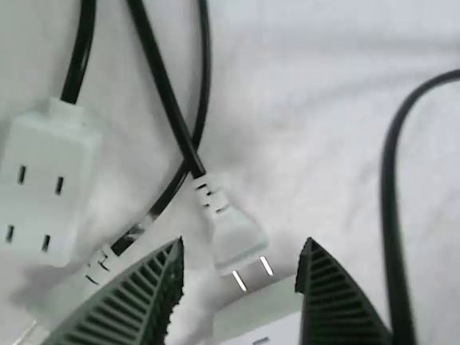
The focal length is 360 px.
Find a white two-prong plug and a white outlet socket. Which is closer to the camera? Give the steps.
White two-prong plug: at (230, 234), depth: about 14.7 cm
White outlet socket: at (41, 186), depth: about 12.6 cm
Comparison: 12.6 < 14.7
Closer: white outlet socket
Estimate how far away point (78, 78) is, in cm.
12.9
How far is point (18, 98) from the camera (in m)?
0.134
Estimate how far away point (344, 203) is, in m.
0.152
